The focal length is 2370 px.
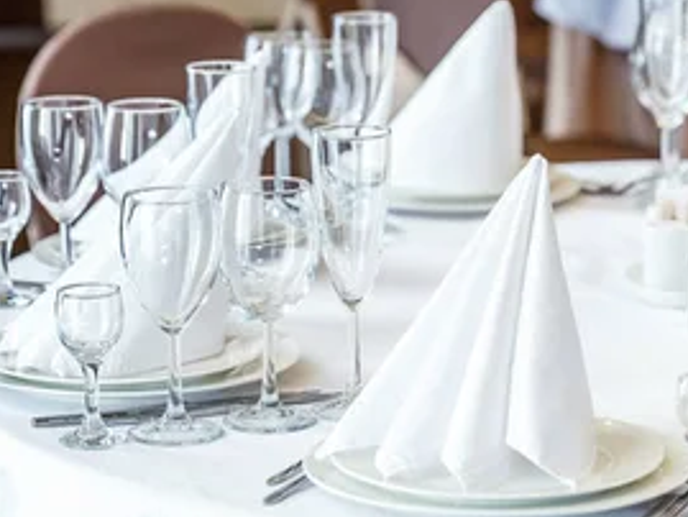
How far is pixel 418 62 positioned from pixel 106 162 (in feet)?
10.2

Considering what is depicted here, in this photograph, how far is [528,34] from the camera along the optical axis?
255 inches

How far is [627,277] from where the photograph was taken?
2.48m

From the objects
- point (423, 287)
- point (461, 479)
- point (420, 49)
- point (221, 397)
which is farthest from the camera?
point (420, 49)

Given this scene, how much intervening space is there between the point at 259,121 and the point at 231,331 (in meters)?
0.30

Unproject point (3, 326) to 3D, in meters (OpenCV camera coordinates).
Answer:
(-0.34, 0.07, 2.36)

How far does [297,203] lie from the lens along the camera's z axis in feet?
6.46

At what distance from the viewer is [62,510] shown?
1.89 meters

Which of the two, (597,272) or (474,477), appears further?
(597,272)

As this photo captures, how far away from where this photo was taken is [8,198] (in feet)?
7.83

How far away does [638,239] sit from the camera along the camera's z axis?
2.67 m

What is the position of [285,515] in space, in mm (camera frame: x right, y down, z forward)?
(-44, 194, 1794)

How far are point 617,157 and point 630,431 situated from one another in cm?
251

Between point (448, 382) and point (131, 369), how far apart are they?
38 centimetres

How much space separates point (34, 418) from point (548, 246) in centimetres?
48

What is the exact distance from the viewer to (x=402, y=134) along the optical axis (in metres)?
2.81

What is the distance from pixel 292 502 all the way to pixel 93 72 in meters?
1.83

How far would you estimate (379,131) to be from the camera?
7.11ft

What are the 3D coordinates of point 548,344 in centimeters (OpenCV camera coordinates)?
(16, 7, 182)

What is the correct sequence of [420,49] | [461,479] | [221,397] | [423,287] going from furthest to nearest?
[420,49]
[423,287]
[221,397]
[461,479]

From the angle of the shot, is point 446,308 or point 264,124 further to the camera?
point 264,124

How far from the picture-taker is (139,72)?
360cm
